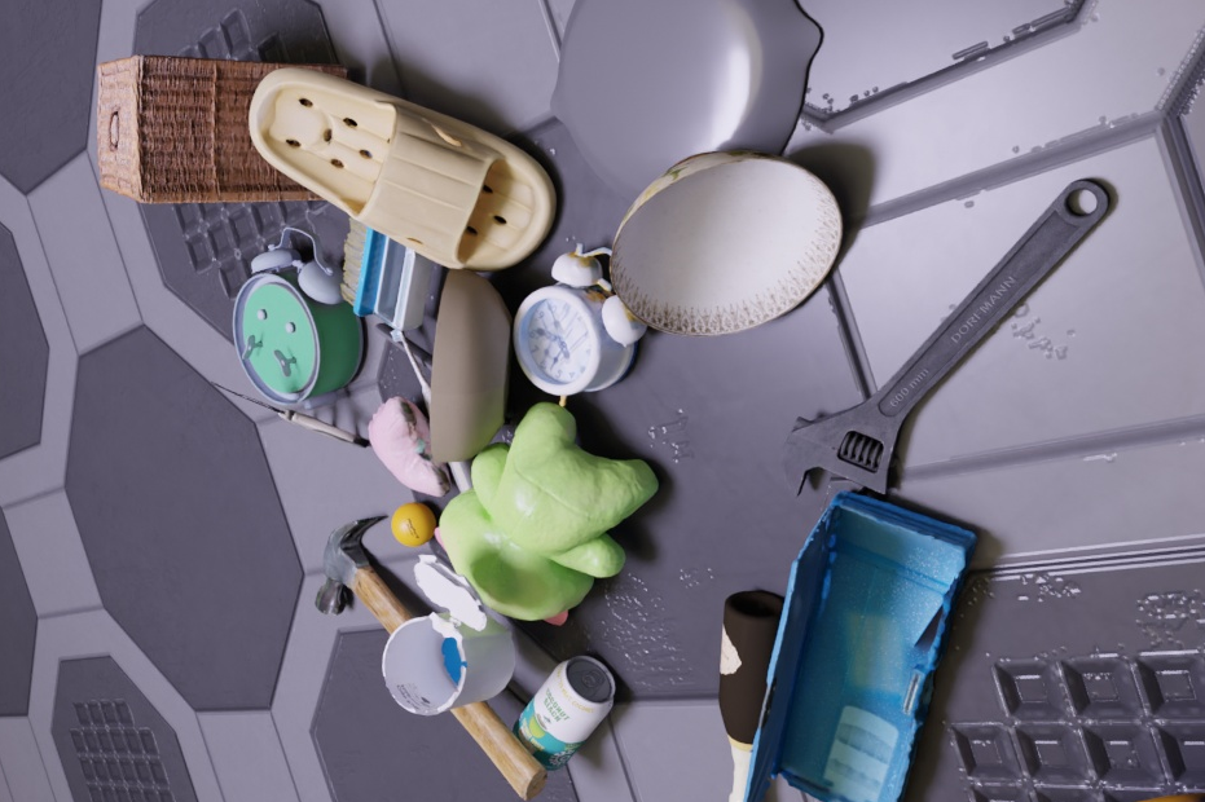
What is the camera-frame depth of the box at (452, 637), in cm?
92.7
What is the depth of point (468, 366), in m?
0.895
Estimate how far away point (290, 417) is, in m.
1.075
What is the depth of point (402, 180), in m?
0.872
